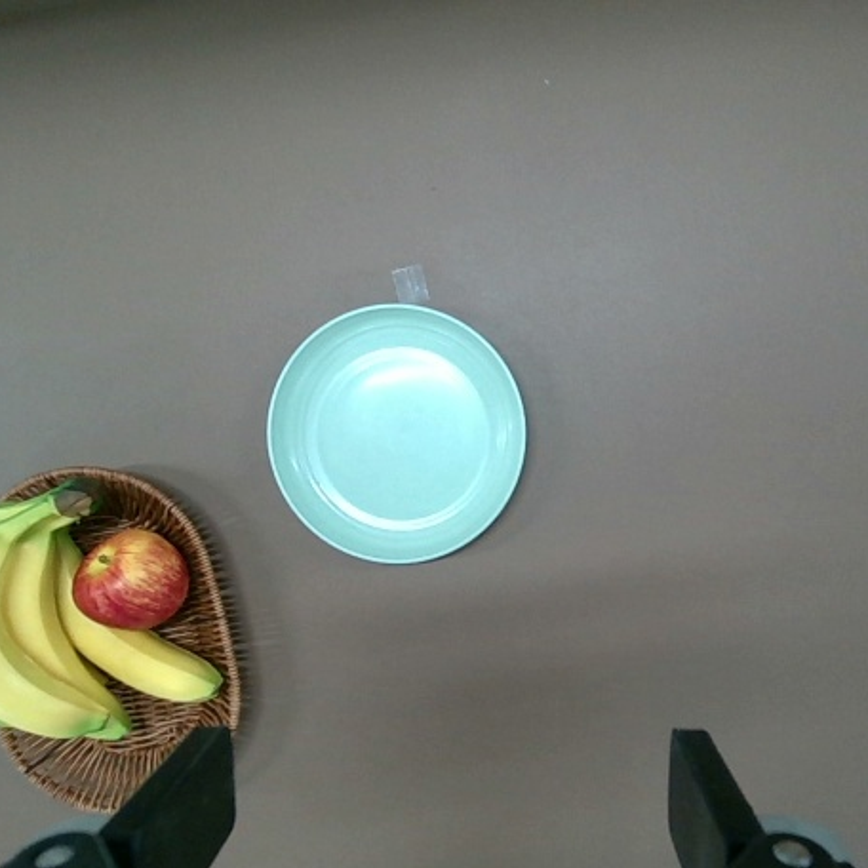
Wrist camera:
The mint-green plate at (x=394, y=419) relative to the end effector axis, up/down, as seen from the wrist camera in cm? -> Up by 6.1 centimeters.
From the tips of the fingers, how far forward along the approach axis is the mint-green plate at (x=394, y=419) in cm? -> Approx. 42.3 centimeters.
How far apart are the fingertips and the red-yellow apple at (x=134, y=581) in cm? -> Approx. 44.4 centimeters.
Compute the lateral displacement of the mint-green plate at (x=394, y=419) from the center of the fingertips. Use cm. -> Left by 7.4 centimeters.
